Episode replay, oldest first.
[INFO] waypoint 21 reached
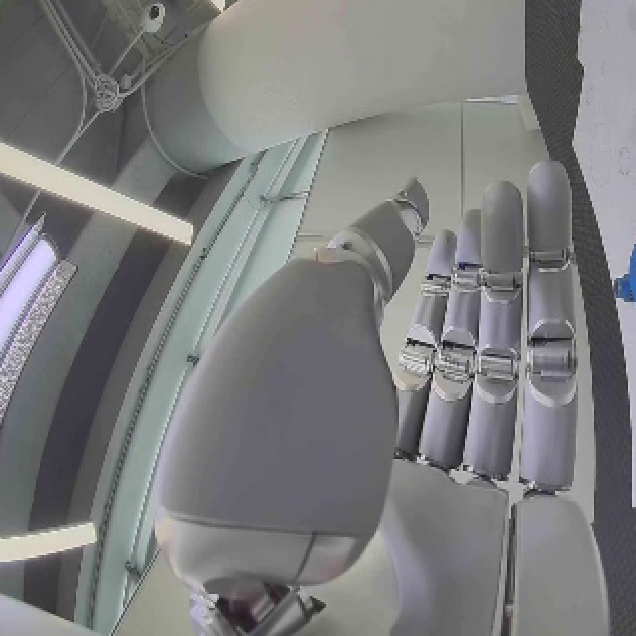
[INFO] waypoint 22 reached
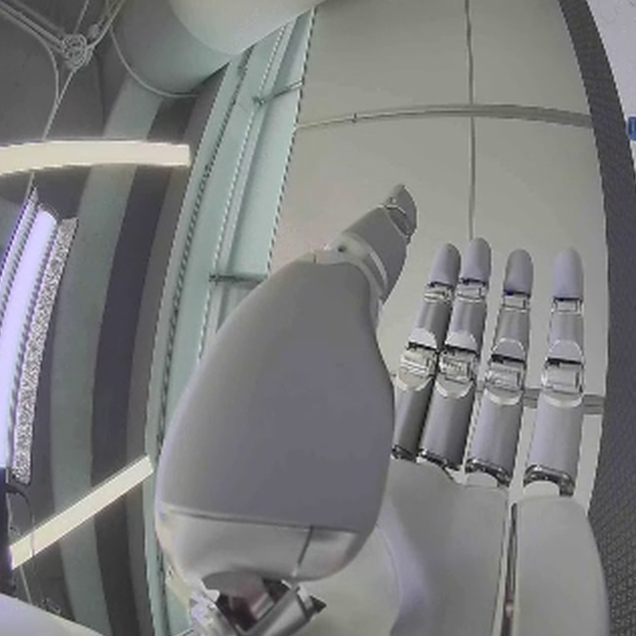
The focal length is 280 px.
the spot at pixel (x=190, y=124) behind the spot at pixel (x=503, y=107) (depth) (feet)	3.5
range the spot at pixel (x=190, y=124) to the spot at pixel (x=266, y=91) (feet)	2.1
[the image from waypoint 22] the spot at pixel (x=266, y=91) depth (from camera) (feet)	6.3
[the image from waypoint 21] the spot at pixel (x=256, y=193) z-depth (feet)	7.2
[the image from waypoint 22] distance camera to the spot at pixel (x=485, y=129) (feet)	2.3
